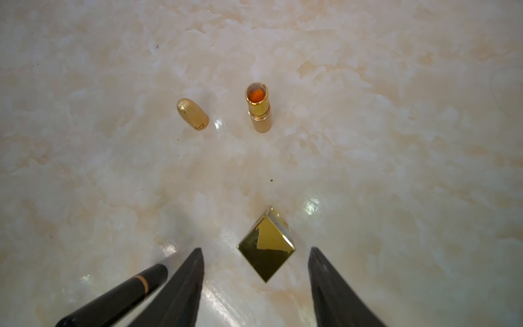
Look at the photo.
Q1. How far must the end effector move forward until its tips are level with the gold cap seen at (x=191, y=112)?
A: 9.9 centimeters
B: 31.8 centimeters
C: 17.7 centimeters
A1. A

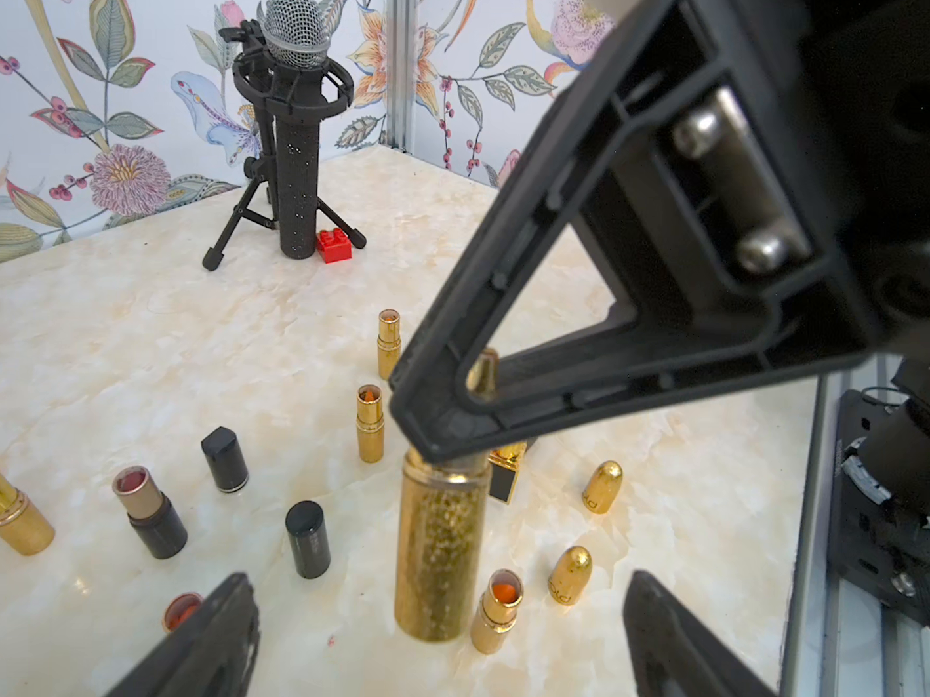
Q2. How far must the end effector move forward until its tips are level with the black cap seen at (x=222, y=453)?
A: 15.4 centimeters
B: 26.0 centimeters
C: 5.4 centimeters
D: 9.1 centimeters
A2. A

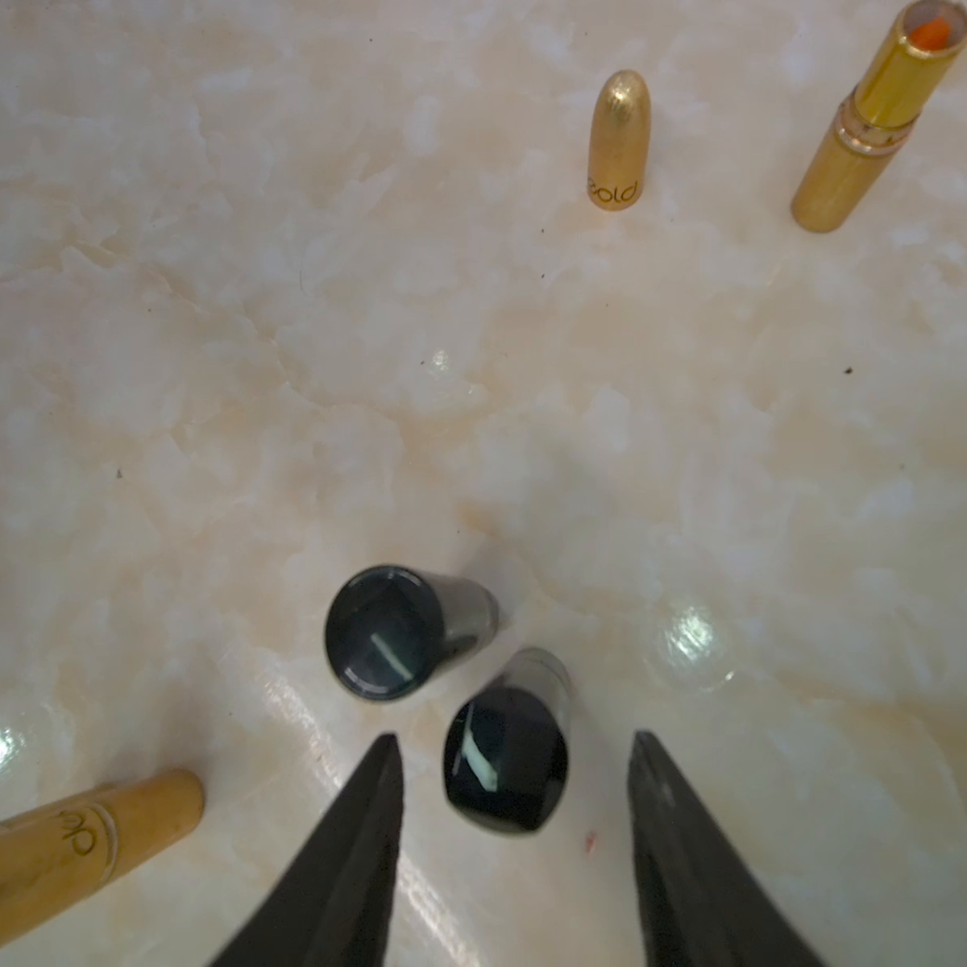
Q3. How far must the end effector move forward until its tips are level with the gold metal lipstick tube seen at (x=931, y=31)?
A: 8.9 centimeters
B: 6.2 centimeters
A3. A

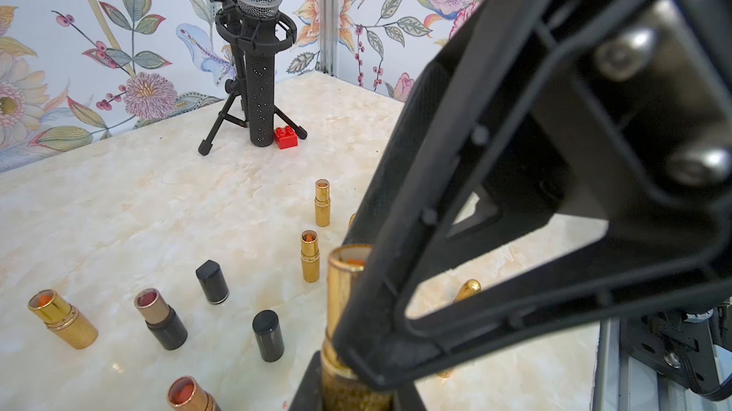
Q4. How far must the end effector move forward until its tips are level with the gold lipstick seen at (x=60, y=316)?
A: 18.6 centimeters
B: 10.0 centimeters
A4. B

